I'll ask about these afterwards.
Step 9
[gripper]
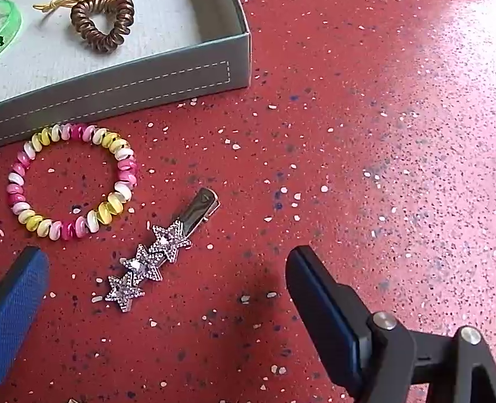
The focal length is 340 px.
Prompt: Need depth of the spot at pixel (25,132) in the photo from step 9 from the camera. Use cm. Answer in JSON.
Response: {"value_cm": 15.3}

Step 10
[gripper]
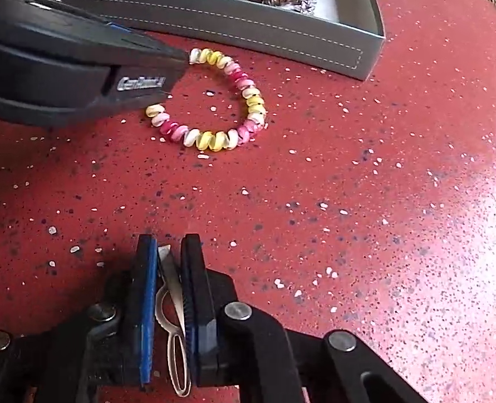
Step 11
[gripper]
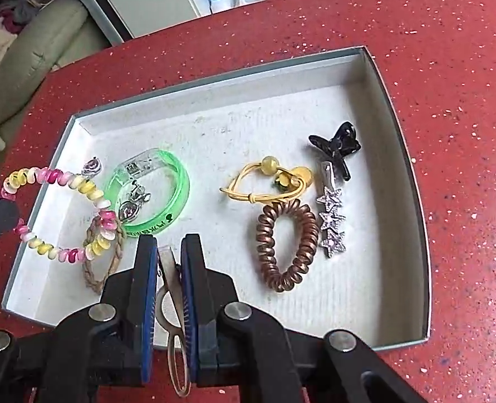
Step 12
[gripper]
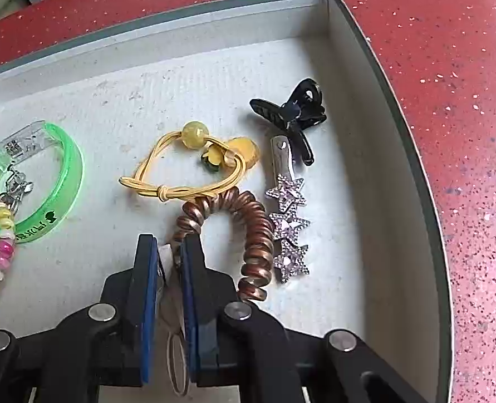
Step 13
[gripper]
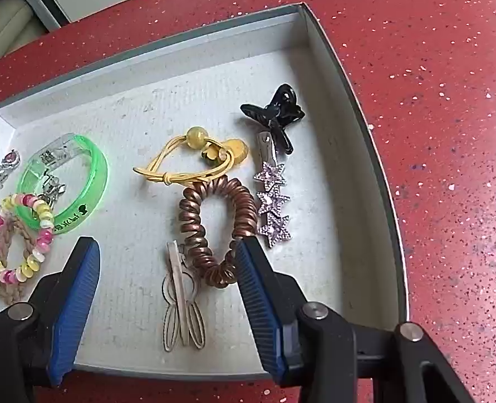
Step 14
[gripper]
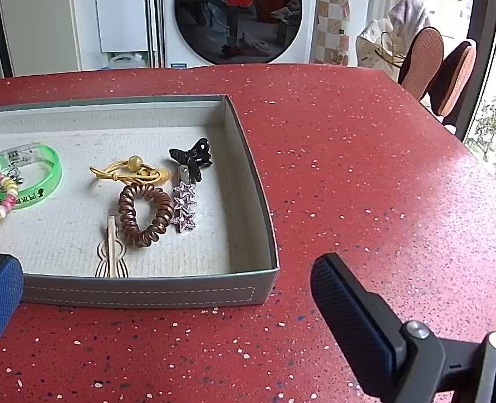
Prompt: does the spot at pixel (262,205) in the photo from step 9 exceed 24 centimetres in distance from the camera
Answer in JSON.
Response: {"value": false}

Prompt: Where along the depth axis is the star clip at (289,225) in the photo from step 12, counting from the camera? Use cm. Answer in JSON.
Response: {"value_cm": 13.6}

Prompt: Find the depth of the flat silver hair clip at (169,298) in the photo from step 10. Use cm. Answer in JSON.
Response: {"value_cm": 12.0}

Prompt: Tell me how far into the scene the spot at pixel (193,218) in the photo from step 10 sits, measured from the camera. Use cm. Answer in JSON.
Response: {"value_cm": 14.5}

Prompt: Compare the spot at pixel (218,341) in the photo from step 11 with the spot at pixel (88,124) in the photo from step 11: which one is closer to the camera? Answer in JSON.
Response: {"value": "spot at pixel (218,341) in the photo from step 11"}

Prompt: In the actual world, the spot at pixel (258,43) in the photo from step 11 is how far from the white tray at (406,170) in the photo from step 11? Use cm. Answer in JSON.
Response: {"value_cm": 22.0}

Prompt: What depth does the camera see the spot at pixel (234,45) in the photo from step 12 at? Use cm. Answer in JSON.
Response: {"value_cm": 19.7}

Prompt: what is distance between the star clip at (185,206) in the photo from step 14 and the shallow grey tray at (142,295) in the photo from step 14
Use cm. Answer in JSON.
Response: {"value_cm": 8.4}

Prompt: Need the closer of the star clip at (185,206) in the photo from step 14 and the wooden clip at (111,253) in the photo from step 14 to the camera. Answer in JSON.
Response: {"value": "wooden clip"}

